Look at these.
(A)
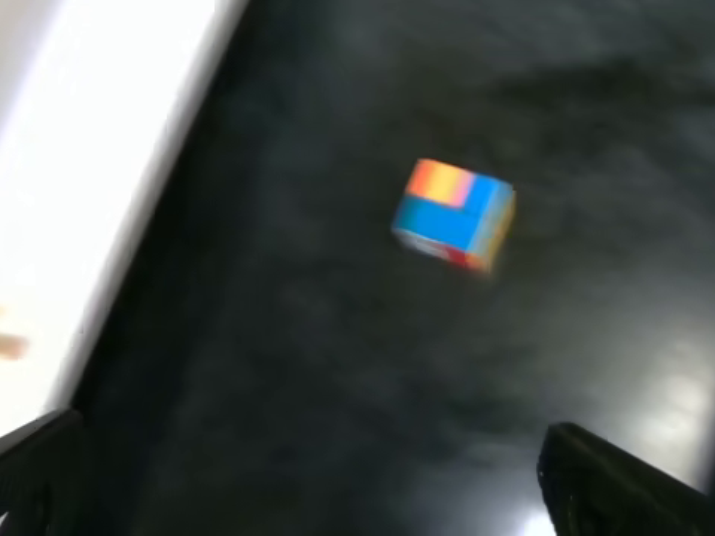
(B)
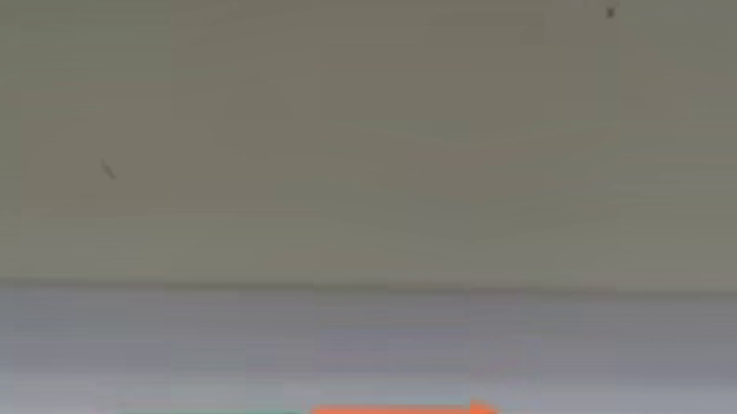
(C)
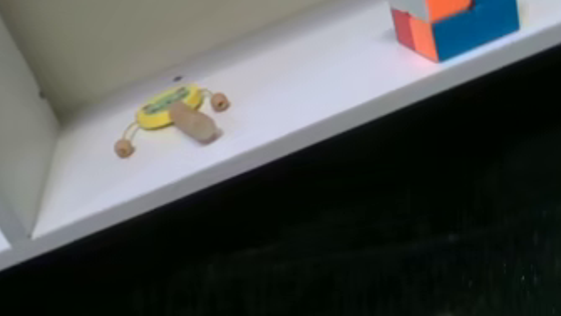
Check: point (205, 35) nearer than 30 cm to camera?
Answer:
No
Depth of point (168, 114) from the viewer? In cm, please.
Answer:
37.2
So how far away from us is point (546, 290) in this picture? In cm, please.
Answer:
29.7
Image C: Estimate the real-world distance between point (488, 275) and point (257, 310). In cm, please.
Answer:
12.7
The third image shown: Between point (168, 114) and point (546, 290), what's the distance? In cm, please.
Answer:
23.8
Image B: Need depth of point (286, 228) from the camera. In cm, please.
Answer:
25.2
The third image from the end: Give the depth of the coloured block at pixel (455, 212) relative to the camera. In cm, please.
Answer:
31.7
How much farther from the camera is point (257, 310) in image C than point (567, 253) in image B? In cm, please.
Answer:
6.7
